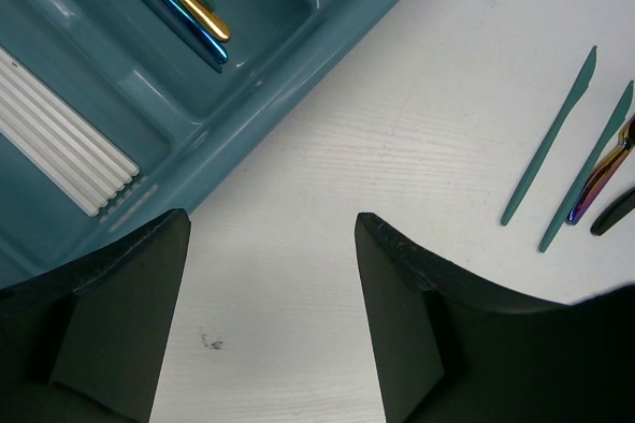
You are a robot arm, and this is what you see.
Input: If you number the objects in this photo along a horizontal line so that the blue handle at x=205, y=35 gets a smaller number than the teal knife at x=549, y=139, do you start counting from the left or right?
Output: left
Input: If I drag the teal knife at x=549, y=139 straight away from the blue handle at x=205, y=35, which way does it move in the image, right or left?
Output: right
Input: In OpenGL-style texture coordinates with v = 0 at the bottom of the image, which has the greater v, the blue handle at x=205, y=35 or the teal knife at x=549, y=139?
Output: the blue handle
